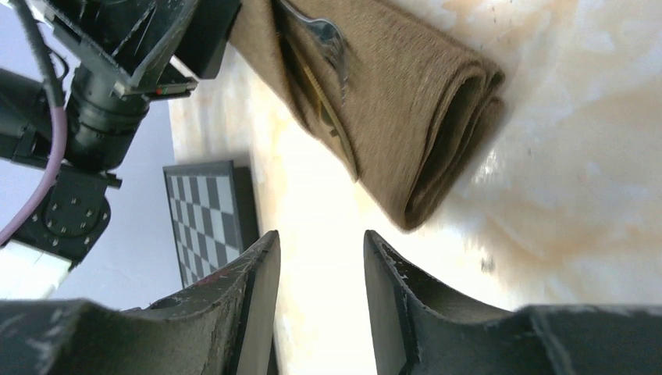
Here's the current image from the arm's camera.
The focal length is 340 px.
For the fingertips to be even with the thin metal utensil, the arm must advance 9 centimeters.
